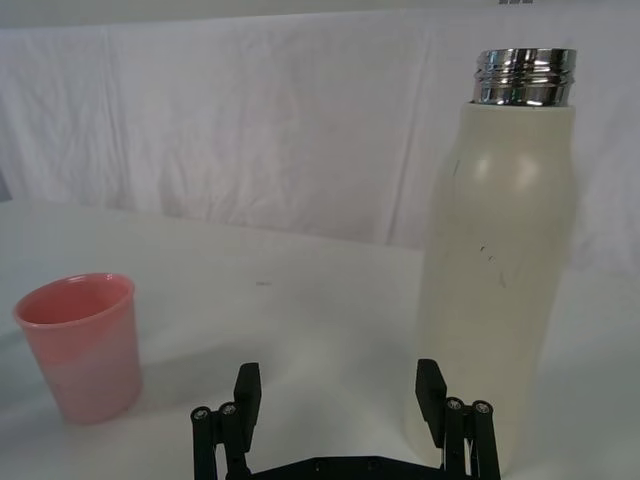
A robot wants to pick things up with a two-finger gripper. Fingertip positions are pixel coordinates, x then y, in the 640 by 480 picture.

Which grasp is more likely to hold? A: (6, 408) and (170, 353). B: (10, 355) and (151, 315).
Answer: B

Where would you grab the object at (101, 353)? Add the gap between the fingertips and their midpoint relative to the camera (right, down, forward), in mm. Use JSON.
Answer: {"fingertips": [[3, 358], [155, 313]], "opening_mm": 89, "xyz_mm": [-159, 59, 262]}

